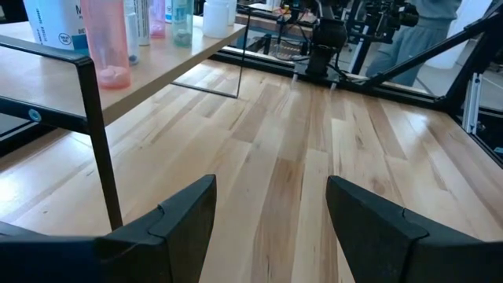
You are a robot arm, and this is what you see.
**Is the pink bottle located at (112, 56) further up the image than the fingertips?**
Yes

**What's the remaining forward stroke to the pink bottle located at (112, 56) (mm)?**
81 millimeters

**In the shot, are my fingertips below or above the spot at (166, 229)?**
Above

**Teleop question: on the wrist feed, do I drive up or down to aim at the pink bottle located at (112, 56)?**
Up

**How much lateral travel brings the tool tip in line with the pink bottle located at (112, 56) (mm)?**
Left 104 millimeters

